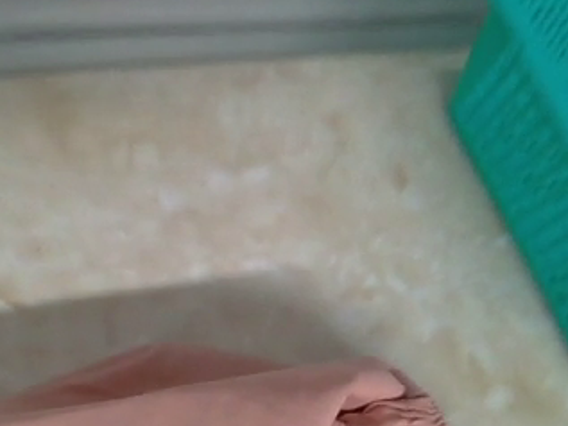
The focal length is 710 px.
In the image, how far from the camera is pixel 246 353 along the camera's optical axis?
0.329 meters

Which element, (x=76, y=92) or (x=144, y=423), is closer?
(x=144, y=423)

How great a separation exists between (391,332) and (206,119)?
0.148m

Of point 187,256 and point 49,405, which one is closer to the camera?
point 49,405

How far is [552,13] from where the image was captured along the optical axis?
1.363 feet

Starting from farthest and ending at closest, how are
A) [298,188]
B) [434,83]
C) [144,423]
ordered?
[434,83] > [298,188] > [144,423]

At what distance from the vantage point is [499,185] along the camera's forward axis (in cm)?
40.5

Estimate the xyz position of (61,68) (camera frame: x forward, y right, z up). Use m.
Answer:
(0.361, -0.115, 0.075)

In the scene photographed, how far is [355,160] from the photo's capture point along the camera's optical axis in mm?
400

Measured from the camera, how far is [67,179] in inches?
13.28

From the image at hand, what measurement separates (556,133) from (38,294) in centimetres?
24.7

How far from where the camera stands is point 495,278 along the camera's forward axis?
1.309 feet

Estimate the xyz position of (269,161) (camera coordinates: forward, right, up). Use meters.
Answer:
(0.380, -0.008, 0.027)

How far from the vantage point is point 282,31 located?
16.56 inches

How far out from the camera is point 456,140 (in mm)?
430

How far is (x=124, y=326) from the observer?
31.7 cm

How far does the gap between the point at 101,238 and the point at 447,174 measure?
203 mm

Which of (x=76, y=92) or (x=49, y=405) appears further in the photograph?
(x=76, y=92)

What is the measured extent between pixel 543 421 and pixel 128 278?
0.227 metres

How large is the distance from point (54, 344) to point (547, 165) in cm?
24.8

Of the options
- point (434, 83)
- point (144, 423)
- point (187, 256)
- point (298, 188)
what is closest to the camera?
point (144, 423)

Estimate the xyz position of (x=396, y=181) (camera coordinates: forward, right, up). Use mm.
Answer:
(404, 63, 17)

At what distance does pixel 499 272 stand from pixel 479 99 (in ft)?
0.316
